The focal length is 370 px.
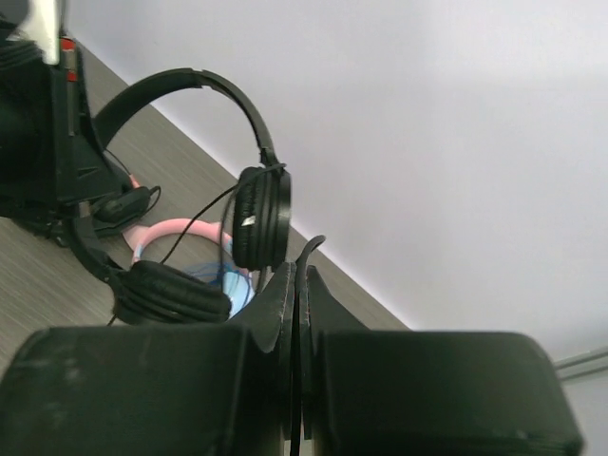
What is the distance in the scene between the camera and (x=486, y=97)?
20.61 inches

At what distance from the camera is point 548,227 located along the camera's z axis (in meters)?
0.58

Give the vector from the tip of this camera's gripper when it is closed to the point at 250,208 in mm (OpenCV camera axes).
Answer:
(-30, -29, 74)

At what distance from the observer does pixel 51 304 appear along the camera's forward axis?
0.47 metres

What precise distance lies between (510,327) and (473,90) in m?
0.46

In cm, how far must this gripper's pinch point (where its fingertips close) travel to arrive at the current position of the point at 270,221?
8.0

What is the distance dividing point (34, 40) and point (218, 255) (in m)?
0.48

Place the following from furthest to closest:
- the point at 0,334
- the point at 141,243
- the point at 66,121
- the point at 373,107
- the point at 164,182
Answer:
the point at 164,182, the point at 373,107, the point at 141,243, the point at 0,334, the point at 66,121

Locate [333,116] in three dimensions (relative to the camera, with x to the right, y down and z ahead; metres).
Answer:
(0.048, -0.188, 0.630)

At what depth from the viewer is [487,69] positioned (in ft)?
1.66

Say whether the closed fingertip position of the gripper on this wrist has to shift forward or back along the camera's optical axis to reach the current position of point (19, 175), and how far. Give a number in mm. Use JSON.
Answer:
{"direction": "forward", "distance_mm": 44}

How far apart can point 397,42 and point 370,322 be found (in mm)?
507

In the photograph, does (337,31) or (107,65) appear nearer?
(337,31)

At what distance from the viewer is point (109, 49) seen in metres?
0.74

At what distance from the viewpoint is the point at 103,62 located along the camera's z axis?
75.6cm

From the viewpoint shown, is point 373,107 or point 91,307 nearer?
point 91,307

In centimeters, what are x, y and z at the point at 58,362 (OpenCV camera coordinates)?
(-2.2, 1.2, 3.3)

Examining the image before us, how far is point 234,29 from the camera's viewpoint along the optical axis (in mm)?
620

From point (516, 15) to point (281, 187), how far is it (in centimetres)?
43.6

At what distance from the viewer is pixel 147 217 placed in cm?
61.1

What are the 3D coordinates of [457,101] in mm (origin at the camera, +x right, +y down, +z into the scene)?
(223, -185, 542)

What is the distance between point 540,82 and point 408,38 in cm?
18.5

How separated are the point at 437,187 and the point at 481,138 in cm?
10.5

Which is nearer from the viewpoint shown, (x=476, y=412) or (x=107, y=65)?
(x=476, y=412)

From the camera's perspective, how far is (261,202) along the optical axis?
8.86 inches

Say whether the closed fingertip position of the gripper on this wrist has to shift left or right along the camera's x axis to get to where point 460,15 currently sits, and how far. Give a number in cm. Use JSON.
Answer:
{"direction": "right", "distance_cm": 20.7}

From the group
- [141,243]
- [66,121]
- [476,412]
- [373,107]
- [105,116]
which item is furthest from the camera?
[373,107]
